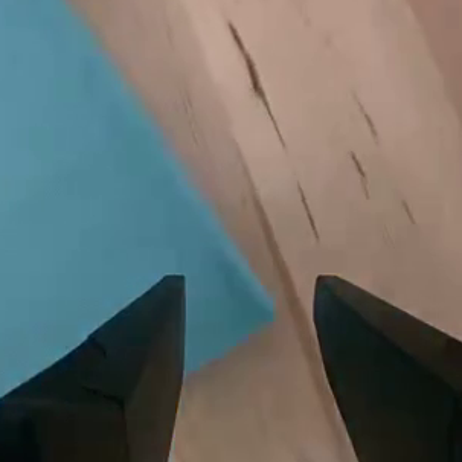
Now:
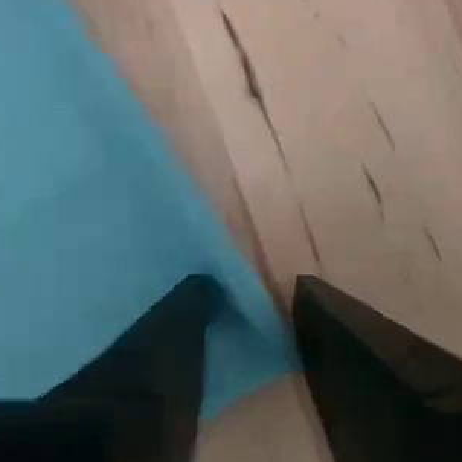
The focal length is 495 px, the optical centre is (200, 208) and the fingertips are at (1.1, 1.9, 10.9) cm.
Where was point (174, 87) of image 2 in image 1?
[191, 84]
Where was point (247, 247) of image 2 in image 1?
[258, 223]
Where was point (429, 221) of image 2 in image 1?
[406, 198]
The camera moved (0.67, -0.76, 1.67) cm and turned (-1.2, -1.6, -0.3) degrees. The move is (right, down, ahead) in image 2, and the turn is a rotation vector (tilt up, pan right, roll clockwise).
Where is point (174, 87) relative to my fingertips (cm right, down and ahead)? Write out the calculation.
Same point in image 1: (191, 84)
Lens distortion: small
Without the rotation = (191, 84) rotated by (1.2, 1.6, 0.3) degrees = (205, 73)
Parallax in x = 205 - 174 = 31 px
Pixels from centre = 205 - 200 = 5 px
Depth = (focal length * move right - pixels from centre * move ahead) / parallax = (495 * 0.67 - 5 * 1.67) / 31 = (331.65 - 8.35) / 31 = 323.3 / 31 = 10.4 cm
Right of the camera = (x - centre x) * depth / focal length = (174 - 200) * 10.4 / 495 = -0.5 cm
Down from the camera = (y - centre y) * depth / focal length = (87 - 208) * 10.4 / 495 = -2.5 cm
Offset = (right, down, depth) - fingertips = (-0.5, -2.5, 10.4) - (1.1, 1.9, 10.9) = (-1.6, -4.4, -0.5) cm
Between the fingers? no
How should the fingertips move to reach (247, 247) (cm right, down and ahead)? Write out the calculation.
Same point in image 1: (258, 223)
Lens distortion: small
Without the rotation = (258, 223) rotated by (1.2, 1.6, 0.3) degrees = (272, 213)
Parallax in y = 213 - 247 = -34 px
Pixels from centre = 213 - 208 = 5 px
Depth = (focal length * move down - pixels from centre * move ahead) / parallax = (495 * (-0.76) - 5 * 1.67) / (-34) = (-376.2 - 8.35) / (-34) = -384.55 / (-34) = 11.3 cm
Right of the camera = (x - centre x) * depth / focal length = (247 - 200) * 11.3 / 495 = 1.1 cm
Down from the camera = (y - centre y) * depth / focal length = (247 - 208) * 11.3 / 495 = 0.9 cm
Offset = (right, down, depth) - fingertips = (1.1, 0.9, 11.3) - (1.1, 1.9, 10.9) = (0.0, -1.0, 0.4) cm
Between the fingers? maybe
